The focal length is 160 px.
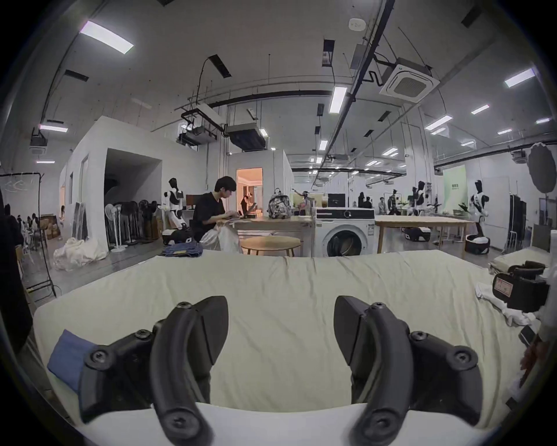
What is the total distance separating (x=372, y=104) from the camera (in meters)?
4.967

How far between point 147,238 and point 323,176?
309.78 inches

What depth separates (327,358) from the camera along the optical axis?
26.9 centimetres

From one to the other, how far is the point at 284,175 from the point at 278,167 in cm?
40.9

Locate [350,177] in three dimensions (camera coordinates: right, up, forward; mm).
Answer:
(3597, 2286, 7583)

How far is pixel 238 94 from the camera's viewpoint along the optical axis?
14.587 ft

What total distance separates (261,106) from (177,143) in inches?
145.98

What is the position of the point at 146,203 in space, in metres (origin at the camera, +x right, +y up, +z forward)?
(-3.775, 0.575, 3.727)

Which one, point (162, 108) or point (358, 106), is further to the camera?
point (358, 106)

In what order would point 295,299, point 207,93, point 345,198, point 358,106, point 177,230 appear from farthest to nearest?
point 345,198 → point 358,106 → point 207,93 → point 177,230 → point 295,299

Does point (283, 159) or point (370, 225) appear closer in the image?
point (370, 225)

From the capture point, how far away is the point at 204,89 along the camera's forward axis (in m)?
4.018

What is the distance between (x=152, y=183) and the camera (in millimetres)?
3999

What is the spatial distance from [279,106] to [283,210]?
20.832 feet

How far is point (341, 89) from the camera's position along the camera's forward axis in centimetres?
264.6

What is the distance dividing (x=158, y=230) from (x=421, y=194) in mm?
7140

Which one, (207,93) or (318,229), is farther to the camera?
(207,93)

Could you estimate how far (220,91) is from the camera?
4081 mm

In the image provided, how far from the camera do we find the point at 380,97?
440.2cm

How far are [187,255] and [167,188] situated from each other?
4.539m

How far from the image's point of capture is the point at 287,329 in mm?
375

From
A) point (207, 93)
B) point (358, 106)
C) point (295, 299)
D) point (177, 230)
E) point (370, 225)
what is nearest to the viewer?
point (295, 299)

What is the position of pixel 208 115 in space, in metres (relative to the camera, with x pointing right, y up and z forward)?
(-1.916, 2.936, 3.607)
